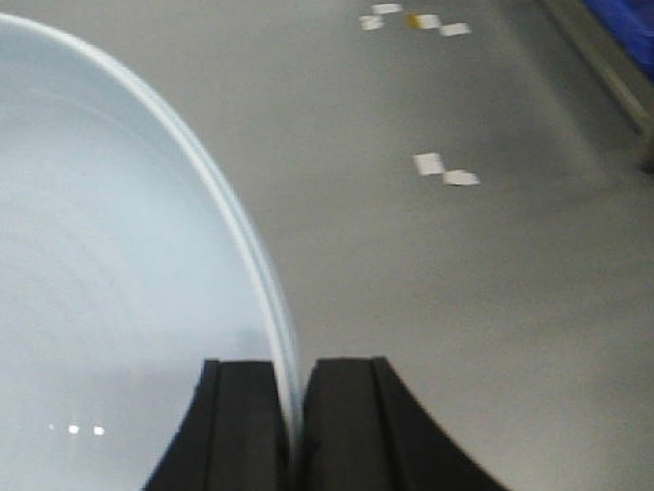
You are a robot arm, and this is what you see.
Query: Find out if the spot at column 451, row 472 is farther than 0.2 metres from the camera
Write 1 for yes and 0 for no.
Result: 0
Query: What depth would a depth sensor at the camera report for the pale bluish-white plate @ column 37, row 313, in m?
Result: about 0.183 metres
Query: Give me the depth of the spot at column 7, row 200. In m, please.
Result: about 0.186 metres
Query: Who is nearer to the camera, the spot at column 605, row 425 or the spot at column 49, row 69?
Result: the spot at column 49, row 69
